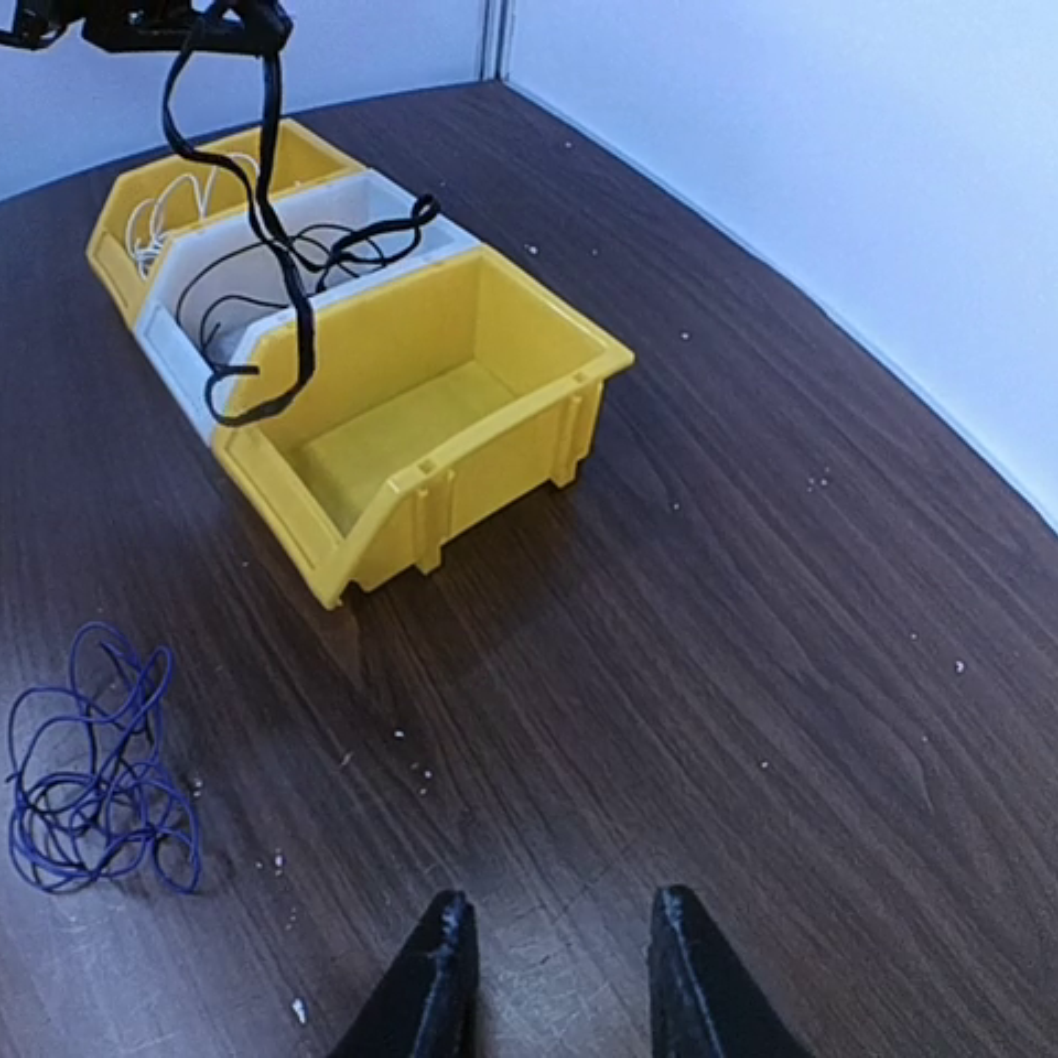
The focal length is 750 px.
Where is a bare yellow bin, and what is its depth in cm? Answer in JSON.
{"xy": [450, 397], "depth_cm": 42.9}
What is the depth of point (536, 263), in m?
0.534
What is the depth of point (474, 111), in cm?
70.9
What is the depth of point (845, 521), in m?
0.414
